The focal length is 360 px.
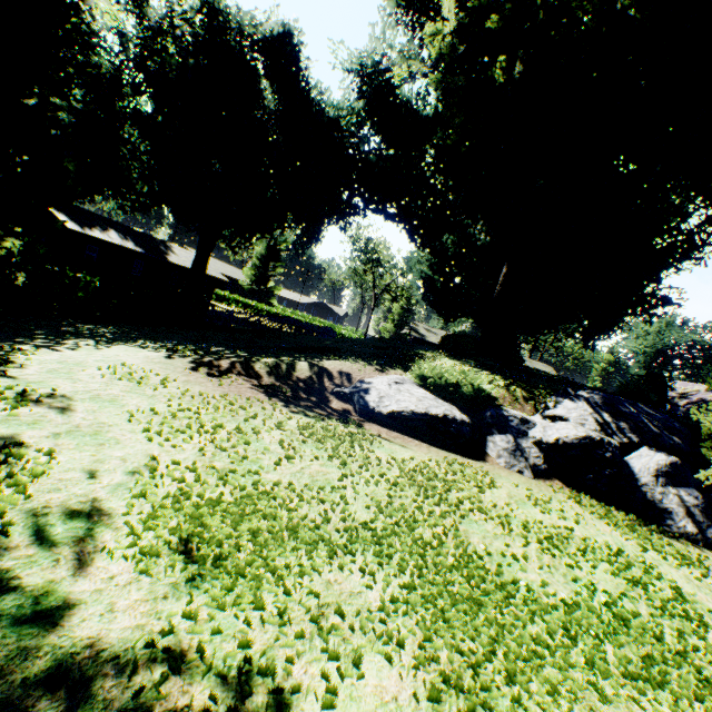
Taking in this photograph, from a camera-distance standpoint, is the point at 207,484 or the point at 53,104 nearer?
the point at 207,484

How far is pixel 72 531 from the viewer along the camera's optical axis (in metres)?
3.19

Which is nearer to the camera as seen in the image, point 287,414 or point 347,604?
point 347,604

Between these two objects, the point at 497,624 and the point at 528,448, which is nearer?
the point at 497,624

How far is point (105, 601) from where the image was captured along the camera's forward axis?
8.75 ft

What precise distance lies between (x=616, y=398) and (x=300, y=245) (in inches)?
1602

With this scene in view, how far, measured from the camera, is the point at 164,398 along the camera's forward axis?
701 centimetres

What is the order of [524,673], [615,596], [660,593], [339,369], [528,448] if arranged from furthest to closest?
[339,369] → [528,448] → [660,593] → [615,596] → [524,673]

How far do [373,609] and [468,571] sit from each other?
1.68m

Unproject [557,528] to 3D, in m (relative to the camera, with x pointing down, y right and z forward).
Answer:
(3.42, 4.00, 7.05)

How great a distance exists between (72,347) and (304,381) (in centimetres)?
624

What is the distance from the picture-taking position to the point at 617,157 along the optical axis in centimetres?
1948

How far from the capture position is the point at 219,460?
17.6ft

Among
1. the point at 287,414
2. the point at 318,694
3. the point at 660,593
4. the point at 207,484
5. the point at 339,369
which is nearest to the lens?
the point at 318,694

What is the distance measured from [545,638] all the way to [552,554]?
232 centimetres

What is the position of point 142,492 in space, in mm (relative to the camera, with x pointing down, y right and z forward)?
(1519, -2374, 3967)

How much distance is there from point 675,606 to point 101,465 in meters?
8.35

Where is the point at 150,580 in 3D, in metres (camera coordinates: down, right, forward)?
(1.87, -1.71, 2.97)

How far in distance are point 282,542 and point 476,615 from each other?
2224 millimetres

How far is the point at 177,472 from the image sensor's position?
184 inches

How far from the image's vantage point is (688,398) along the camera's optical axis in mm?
51719

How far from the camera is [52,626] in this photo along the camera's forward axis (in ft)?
7.79

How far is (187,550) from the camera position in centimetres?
337
